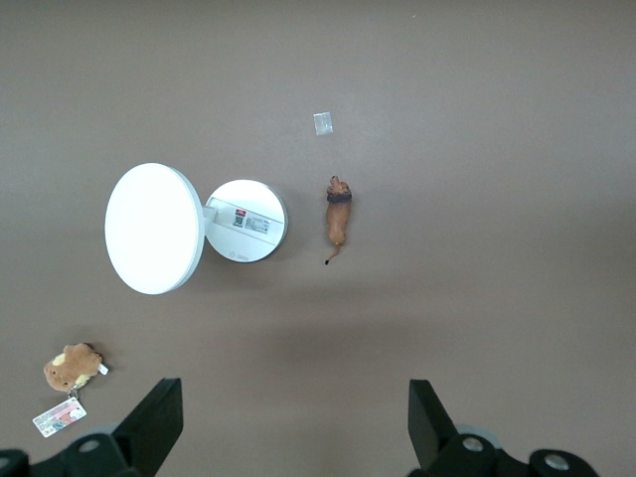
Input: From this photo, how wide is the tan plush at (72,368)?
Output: 7.9 cm.
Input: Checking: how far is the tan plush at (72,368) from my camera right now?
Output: 58.9 cm.
